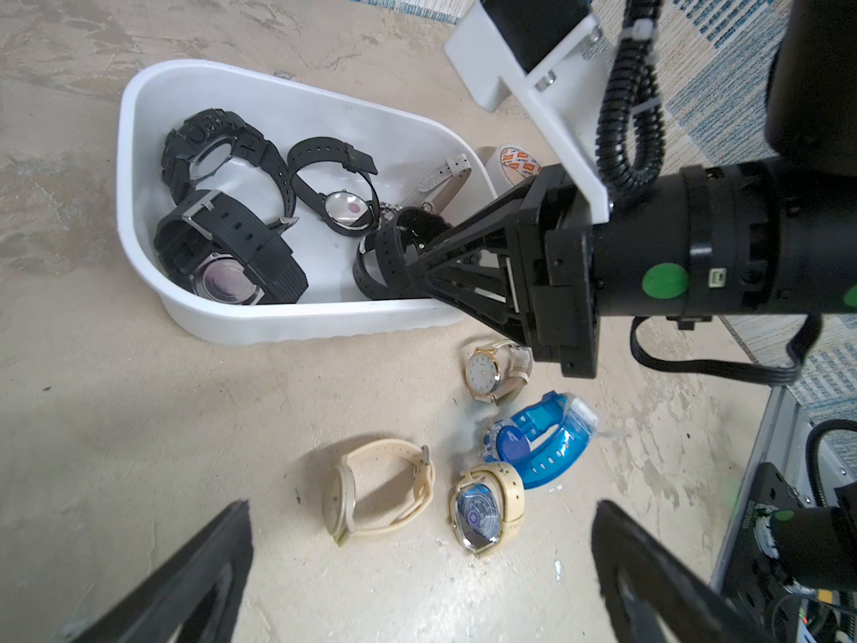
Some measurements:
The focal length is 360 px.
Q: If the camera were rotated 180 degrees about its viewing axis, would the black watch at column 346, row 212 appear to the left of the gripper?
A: no
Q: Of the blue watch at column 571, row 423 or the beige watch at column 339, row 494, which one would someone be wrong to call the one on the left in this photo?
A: the blue watch
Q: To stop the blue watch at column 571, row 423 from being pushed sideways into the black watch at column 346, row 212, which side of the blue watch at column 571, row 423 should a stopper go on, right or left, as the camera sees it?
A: left
